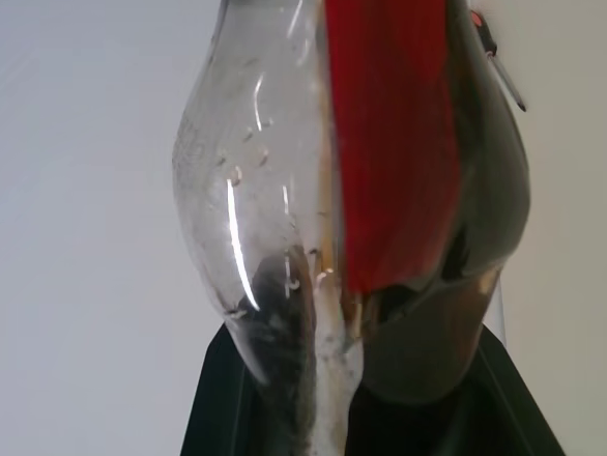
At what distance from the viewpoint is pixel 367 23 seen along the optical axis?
58 mm

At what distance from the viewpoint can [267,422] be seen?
0.199 feet

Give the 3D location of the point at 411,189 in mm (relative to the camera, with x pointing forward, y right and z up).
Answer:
(65, 17, 6)

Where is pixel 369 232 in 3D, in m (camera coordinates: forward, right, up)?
(0.063, 0.010, -0.001)

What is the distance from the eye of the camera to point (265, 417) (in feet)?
0.200

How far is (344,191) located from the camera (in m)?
0.063

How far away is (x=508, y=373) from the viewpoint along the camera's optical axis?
68mm

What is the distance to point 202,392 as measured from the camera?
63mm

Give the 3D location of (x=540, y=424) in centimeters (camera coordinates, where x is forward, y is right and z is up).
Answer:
(6.1, 3.6, -3.0)

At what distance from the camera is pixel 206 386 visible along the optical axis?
6.3cm

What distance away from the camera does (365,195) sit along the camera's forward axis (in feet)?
0.206

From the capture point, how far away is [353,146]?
63mm
